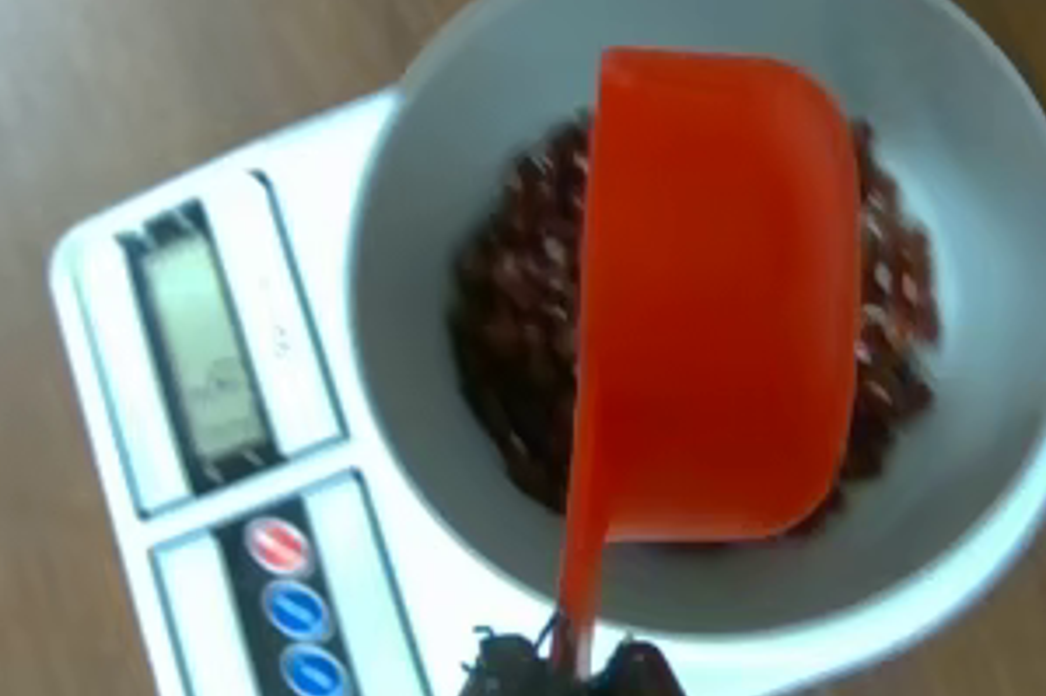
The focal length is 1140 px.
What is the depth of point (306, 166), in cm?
26.3
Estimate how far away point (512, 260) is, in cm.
22.0
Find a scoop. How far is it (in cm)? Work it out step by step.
Location: (722, 162)
Edge pixels: (578, 355), (854, 375)
Apparent size = √((854 − 578)² + (375 − 355)²) = 277 px
Actual size ≈ 2.6 cm
Distance = focal length × actual size ÷ apparent size = 1140 × 2.6 ÷ 277 = 10.7 cm
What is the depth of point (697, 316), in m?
0.101
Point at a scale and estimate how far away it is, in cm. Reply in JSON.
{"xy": [316, 599], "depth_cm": 24.7}
